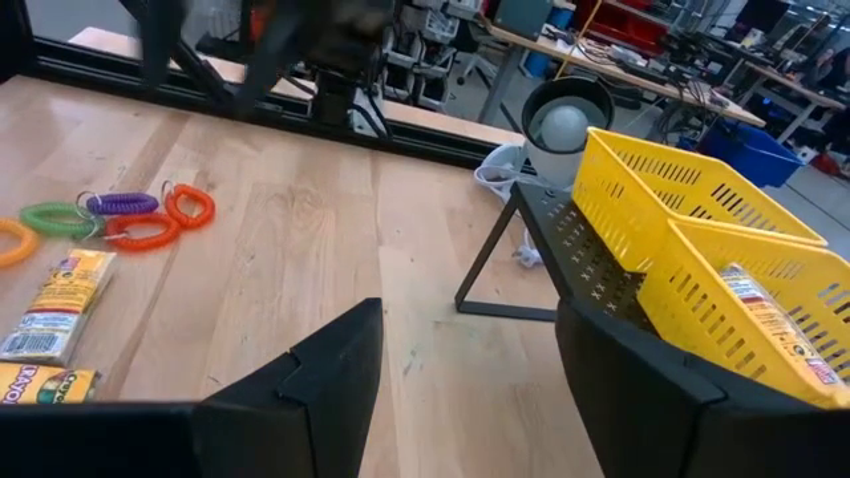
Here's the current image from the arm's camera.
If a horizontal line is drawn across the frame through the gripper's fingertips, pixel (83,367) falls below it.
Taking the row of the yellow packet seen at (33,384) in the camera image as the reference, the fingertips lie above it.
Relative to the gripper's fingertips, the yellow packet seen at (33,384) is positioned 242 millimeters to the left, 111 millimeters down and 108 millimeters forward.
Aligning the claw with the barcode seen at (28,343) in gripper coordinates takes 261 millimeters to the left and 98 millimeters down.
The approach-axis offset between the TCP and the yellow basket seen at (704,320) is 95 millimeters.
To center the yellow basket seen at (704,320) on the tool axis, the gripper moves 133 millimeters to the right and 60 millimeters down.
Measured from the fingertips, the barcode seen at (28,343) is 308 millimeters away.
